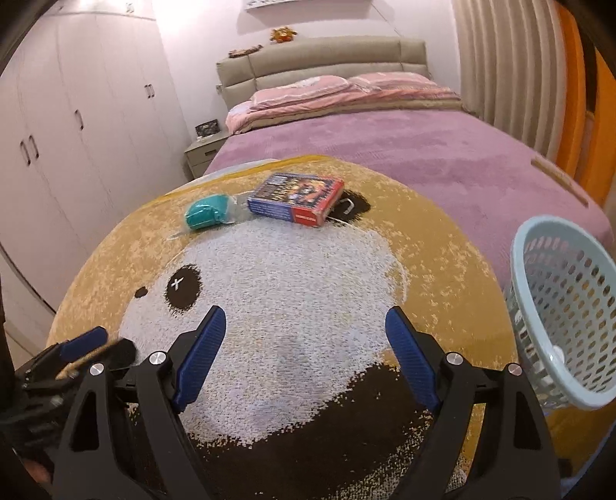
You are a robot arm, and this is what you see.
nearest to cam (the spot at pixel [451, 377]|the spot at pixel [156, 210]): The spot at pixel [451, 377]
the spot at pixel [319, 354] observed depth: 13 centimeters
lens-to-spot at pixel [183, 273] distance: 21 centimeters
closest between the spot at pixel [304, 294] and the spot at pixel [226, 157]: The spot at pixel [304, 294]
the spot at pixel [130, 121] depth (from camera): 105 centimeters
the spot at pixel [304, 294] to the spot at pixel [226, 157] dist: 103 centimeters
